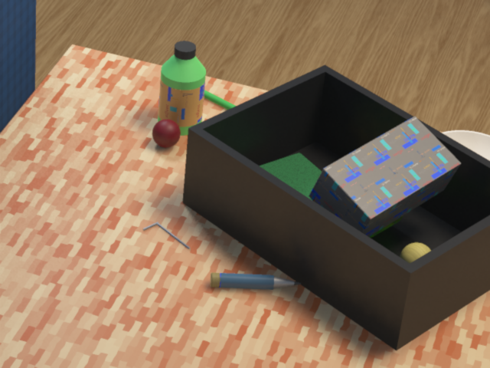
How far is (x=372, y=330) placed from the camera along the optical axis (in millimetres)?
1953

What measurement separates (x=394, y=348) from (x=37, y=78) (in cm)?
207.8

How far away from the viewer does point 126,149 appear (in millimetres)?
2233

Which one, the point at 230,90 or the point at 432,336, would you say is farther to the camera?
the point at 230,90

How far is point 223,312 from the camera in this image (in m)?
1.97

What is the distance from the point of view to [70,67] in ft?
7.86

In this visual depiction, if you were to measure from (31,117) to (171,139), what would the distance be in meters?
0.21

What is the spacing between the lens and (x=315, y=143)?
7.475ft

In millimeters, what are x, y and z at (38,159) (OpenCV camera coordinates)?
(-282, -33, 2194)

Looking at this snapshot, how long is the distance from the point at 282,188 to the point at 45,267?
12.33 inches

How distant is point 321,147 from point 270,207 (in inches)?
11.25

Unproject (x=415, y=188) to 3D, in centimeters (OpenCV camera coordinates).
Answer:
(21.3, 0.5, 200.9)

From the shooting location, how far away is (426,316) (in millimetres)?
1950

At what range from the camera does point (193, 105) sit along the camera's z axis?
2.25 meters

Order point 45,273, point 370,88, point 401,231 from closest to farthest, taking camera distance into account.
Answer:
point 45,273 < point 401,231 < point 370,88

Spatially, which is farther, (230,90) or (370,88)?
(370,88)

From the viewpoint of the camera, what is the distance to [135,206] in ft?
6.97
